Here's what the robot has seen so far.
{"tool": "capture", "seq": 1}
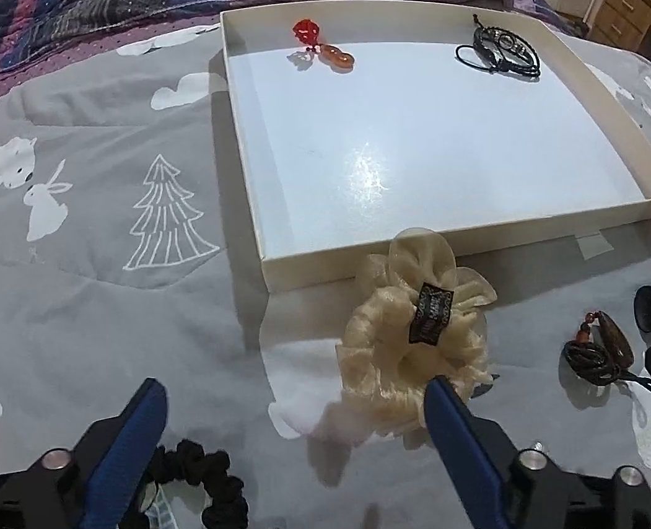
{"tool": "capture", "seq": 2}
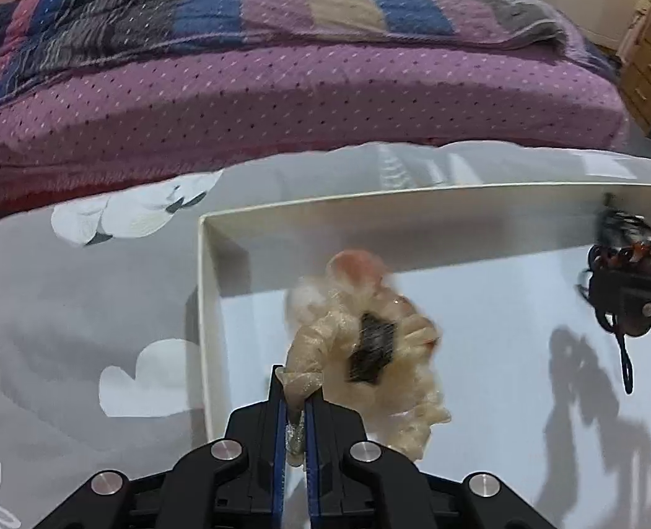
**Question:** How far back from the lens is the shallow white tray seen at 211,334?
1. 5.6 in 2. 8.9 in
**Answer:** 1

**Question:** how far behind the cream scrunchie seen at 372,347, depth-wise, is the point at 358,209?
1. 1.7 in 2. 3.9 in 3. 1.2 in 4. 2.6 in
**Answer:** 3

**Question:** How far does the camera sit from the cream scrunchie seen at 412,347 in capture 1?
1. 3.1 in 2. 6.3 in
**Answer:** 2

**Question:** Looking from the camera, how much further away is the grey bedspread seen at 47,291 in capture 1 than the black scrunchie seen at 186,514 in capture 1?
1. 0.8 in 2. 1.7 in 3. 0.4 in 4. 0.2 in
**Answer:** 2

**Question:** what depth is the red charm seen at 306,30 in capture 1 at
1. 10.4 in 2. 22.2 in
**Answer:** 1

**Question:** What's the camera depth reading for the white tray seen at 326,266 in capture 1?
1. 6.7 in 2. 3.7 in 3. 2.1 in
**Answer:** 1

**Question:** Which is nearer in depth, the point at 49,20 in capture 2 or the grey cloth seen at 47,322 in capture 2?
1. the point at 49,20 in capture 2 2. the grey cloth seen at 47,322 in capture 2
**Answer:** 2

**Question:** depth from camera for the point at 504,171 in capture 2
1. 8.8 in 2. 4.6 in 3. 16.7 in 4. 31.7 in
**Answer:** 1

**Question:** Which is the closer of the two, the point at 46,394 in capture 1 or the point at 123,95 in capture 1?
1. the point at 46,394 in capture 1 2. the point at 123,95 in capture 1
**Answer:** 1

